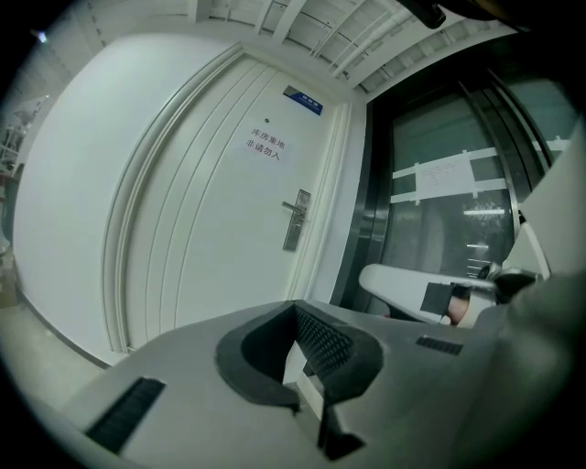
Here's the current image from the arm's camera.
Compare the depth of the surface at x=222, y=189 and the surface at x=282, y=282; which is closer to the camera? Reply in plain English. Going with the surface at x=222, y=189.
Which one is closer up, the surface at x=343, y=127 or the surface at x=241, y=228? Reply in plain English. That would be the surface at x=241, y=228.
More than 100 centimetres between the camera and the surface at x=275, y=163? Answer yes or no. no
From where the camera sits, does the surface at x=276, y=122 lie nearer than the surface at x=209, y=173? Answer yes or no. no
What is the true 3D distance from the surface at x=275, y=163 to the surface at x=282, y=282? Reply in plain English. Roughly 63.3 centimetres in a straight line.
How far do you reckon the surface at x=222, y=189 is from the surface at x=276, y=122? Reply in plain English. I get 50.5 centimetres.
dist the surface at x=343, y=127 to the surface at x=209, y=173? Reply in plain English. About 92.6 centimetres apart.
